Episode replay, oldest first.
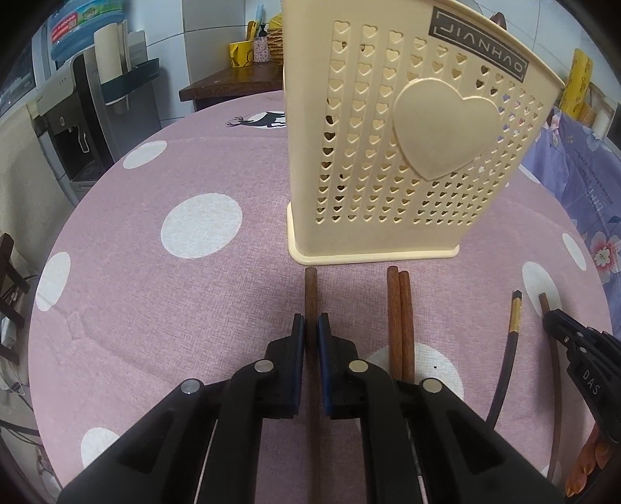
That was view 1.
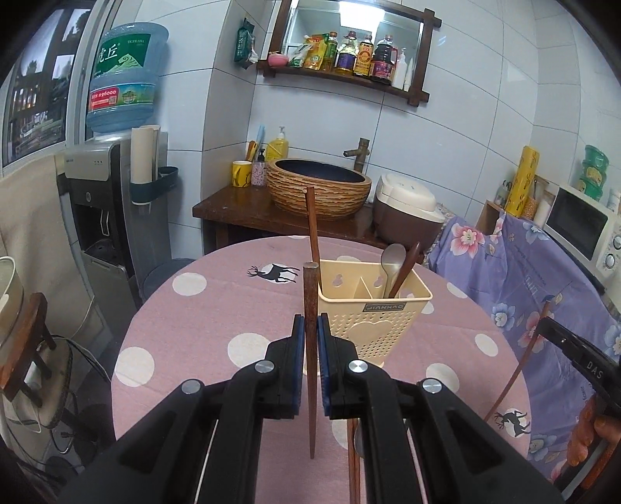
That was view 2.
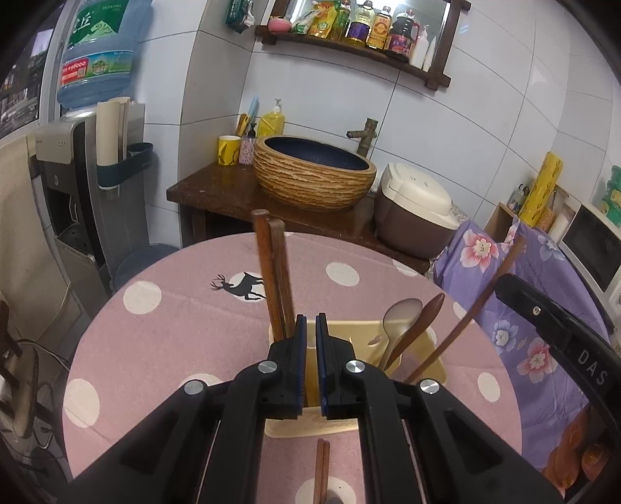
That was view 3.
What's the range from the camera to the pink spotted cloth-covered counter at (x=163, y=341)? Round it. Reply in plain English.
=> The camera sees the pink spotted cloth-covered counter at (x=163, y=341) at a depth of 11 inches.
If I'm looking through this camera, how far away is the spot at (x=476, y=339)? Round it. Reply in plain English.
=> Along the camera's viewing axis, the spot at (x=476, y=339) is 16 inches out.
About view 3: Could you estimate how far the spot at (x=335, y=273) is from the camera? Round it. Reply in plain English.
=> From the lens, the spot at (x=335, y=273) is about 19 inches away.
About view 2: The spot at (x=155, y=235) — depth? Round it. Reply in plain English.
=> Relative to the camera, the spot at (x=155, y=235) sits at a depth of 30 inches.
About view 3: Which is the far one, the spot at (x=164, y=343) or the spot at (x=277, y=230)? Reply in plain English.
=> When the spot at (x=164, y=343) and the spot at (x=277, y=230) are compared by camera distance, the farther is the spot at (x=164, y=343).
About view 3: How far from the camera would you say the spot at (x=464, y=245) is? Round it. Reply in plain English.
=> From where the picture was taken, the spot at (x=464, y=245) is about 24 inches away.
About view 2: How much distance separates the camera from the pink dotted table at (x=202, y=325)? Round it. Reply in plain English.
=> The scene depth at the pink dotted table at (x=202, y=325) is 14 inches.
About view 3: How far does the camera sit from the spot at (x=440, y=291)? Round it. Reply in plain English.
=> Seen from the camera, the spot at (x=440, y=291) lies at a depth of 20 inches.
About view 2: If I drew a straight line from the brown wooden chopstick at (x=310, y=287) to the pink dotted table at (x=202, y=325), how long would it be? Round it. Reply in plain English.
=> Measured in 3D, the distance from the brown wooden chopstick at (x=310, y=287) to the pink dotted table at (x=202, y=325) is 12 inches.
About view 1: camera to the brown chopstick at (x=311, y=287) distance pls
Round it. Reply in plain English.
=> The picture puts the brown chopstick at (x=311, y=287) at a depth of 6 inches.
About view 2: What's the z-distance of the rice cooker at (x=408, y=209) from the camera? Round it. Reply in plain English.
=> The rice cooker at (x=408, y=209) sits 25 inches from the camera.
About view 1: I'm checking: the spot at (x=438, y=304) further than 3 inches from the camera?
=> Yes.
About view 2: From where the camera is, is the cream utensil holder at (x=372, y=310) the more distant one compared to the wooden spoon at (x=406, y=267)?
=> No.
